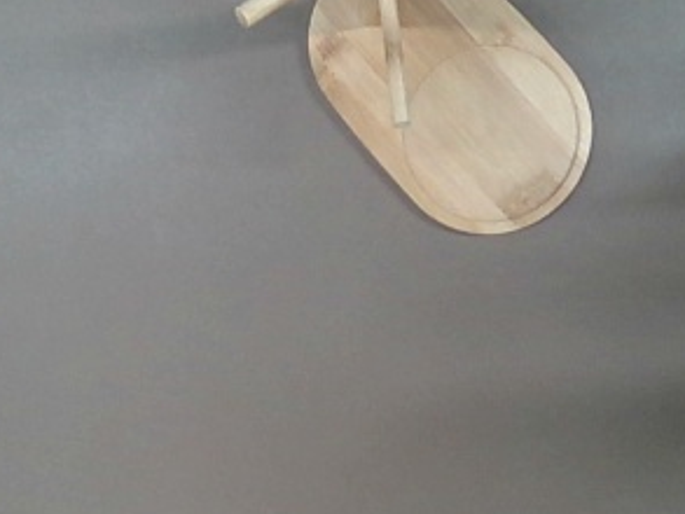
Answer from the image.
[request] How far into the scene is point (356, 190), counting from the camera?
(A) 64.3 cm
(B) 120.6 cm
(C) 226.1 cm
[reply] A
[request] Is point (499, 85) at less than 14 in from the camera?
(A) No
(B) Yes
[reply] A
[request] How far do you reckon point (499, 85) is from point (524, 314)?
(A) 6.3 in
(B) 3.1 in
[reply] A
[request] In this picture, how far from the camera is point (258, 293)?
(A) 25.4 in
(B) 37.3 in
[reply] A
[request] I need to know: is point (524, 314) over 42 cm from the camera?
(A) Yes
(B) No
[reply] A
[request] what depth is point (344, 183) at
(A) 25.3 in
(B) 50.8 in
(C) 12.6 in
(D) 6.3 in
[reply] A
